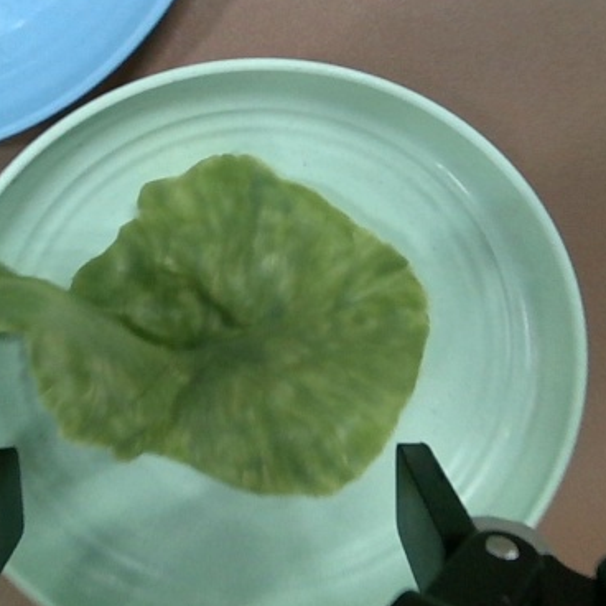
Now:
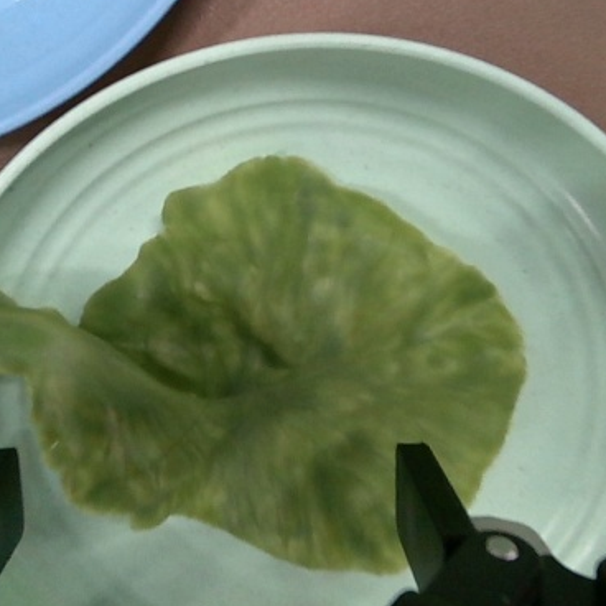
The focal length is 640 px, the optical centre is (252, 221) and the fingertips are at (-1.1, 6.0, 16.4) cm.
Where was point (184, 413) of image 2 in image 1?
[156, 363]
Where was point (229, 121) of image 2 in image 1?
[193, 125]
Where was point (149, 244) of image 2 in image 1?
[126, 226]
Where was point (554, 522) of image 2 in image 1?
[459, 455]
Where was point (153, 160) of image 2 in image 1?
[131, 157]
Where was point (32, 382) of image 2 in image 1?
[31, 338]
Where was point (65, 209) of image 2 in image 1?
[57, 197]
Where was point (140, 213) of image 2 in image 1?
[120, 200]
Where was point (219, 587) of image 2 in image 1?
[185, 514]
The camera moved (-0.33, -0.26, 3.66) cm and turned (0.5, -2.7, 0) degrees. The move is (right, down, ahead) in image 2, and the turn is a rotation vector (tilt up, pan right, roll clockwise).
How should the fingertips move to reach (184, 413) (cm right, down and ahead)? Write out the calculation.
Same point in image 1: (156, 363)
Lens distortion: small
With the camera's turn undone = (156, 363) rotated by (-0.5, 2.7, 0) degrees = (186, 368)
Parallax in y = 368 − 413 = -45 px
Pixels from centre = 368 − 221 = 147 px
Depth = (focal length × move down − pixels from centre × move ahead) ÷ parallax = (640 × (-0.26) − 147 × 3.66) ÷ (-45) = (-166.4 − 538.02) ÷ (-45) = -704.42 ÷ (-45) = 15.7 cm
Right of the camera = (x − centre x) × depth ÷ focal length = (184 − 252) × 15.7 ÷ 640 = -1.7 cm
Down from the camera = (y − centre y) × depth ÷ focal length = (413 − 221) × 15.7 ÷ 640 = 4.7 cm
Offset = (right, down, depth) − fingertips = (-1.7, 4.7, 15.7) − (-1.1, 6.0, 16.4) = (-0.6, -1.3, -0.7) cm
If I closed now, would that point be between the fingertips? maybe
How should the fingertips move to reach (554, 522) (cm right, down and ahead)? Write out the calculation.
Same point in image 1: (459, 455)
Lens distortion: small
With the camera's turn undone = (459, 455) rotated by (-0.5, 2.7, 0) degrees = (494, 465)
Parallax in x = 494 − 554 = -60 px
Pixels from centre = 494 − 252 = 242 px
Depth = (focal length × move right − pixels from centre × move ahead) ÷ parallax = (640 × (-0.33) − 242 × 3.66) ÷ (-60) = (-211.2 − 885.72) ÷ (-60) = -1096.92 ÷ (-60) = 18.3 cm
Right of the camera = (x − centre x) × depth ÷ focal length = (554 − 252) × 18.3 ÷ 640 = 8.6 cm
Down from the camera = (y − centre y) × depth ÷ focal length = (522 − 221) × 18.3 ÷ 640 = 8.6 cm
Offset = (right, down, depth) − fingertips = (8.6, 8.6, 18.3) − (-1.1, 6.0, 16.4) = (9.7, 2.6, 1.9) cm
If I closed now, would that point be between the fingertips? no
